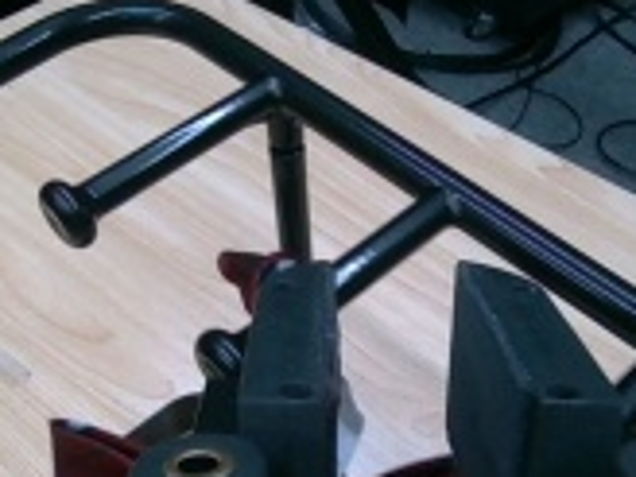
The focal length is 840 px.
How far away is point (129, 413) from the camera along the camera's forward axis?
0.332 m

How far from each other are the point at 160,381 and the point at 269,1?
4.208ft

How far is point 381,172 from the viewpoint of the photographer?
150mm

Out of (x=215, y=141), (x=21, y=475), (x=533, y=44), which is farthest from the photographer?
(x=533, y=44)

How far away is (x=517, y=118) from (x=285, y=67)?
141.7 cm

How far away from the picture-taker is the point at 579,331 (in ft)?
1.181

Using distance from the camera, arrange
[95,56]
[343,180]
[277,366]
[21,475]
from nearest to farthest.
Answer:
[277,366] < [21,475] < [343,180] < [95,56]

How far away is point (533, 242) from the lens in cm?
13.2

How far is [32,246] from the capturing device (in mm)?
399

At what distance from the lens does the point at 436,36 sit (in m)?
1.691

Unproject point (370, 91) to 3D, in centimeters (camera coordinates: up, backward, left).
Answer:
(8.3, -48.6, -3.0)

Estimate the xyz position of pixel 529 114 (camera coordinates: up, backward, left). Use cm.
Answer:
(22.0, -153.0, -37.9)

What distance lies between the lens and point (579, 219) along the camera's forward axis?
413 millimetres

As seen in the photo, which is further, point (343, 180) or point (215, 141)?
point (343, 180)

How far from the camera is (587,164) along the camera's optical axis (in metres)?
1.433

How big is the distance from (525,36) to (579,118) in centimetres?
20.9

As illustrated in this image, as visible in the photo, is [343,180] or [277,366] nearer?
[277,366]

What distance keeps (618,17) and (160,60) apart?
1467 mm

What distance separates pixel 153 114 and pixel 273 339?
1.313ft

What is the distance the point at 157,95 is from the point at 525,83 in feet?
4.028

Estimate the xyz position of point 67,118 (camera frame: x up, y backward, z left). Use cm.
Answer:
(6.5, -46.8, 13.7)

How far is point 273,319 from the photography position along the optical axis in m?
0.092

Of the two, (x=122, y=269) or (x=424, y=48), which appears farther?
(x=424, y=48)
